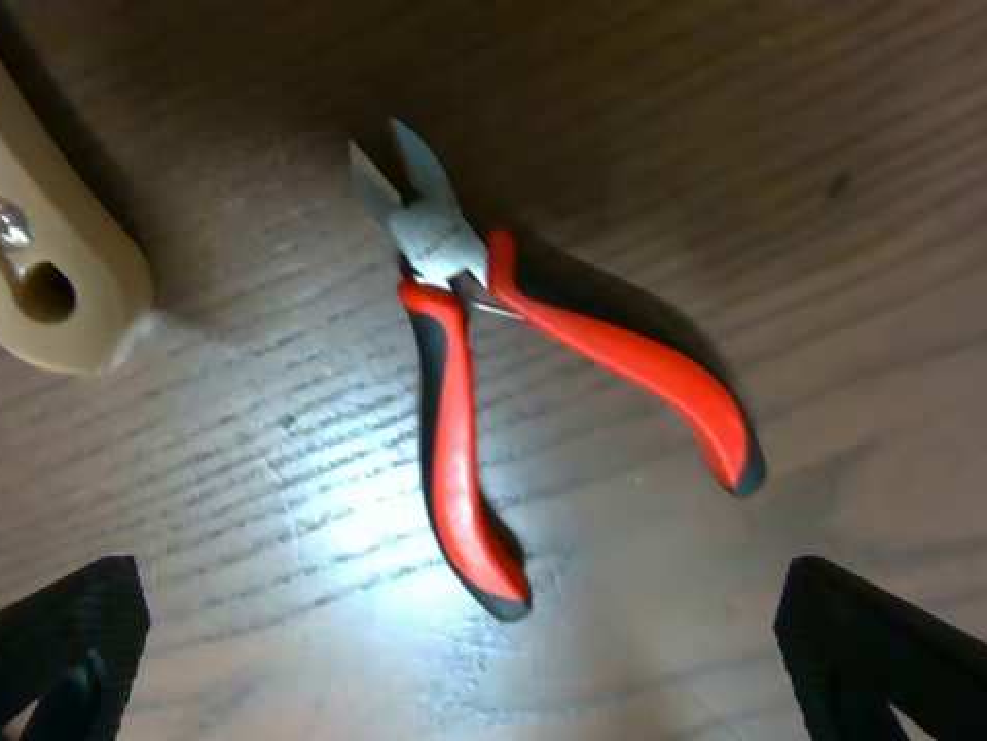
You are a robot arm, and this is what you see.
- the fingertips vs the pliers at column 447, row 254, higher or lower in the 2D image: lower
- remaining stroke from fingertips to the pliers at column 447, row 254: 4.9 cm
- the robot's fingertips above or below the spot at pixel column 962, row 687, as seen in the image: above
